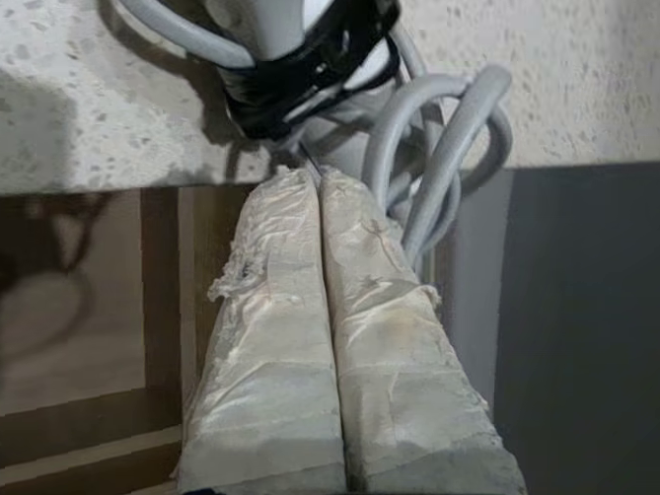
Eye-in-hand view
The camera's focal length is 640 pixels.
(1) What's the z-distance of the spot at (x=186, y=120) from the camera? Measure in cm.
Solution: 17.7 cm.
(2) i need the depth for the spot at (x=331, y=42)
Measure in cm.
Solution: 14.9 cm.
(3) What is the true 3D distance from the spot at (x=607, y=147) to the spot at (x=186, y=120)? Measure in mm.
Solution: 200 mm.
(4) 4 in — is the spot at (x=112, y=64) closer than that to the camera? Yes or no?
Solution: No.
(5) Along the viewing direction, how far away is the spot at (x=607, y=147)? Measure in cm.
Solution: 29.4 cm.
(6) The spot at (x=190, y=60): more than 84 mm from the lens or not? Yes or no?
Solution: Yes.
